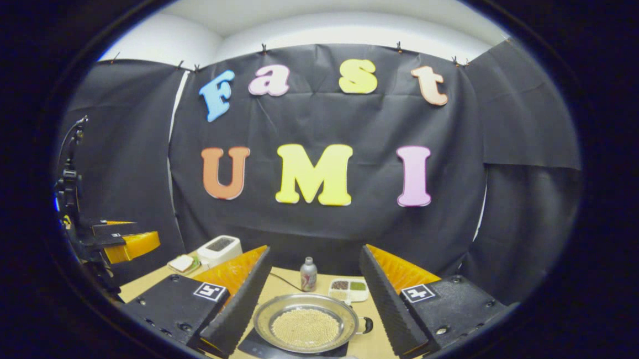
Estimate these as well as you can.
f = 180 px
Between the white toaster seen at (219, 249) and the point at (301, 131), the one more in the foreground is the white toaster seen at (219, 249).
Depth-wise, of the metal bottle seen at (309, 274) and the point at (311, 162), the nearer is the metal bottle seen at (309, 274).
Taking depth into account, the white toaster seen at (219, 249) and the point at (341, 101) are 94.6 cm apart.
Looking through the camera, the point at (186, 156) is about 89.7 cm away.
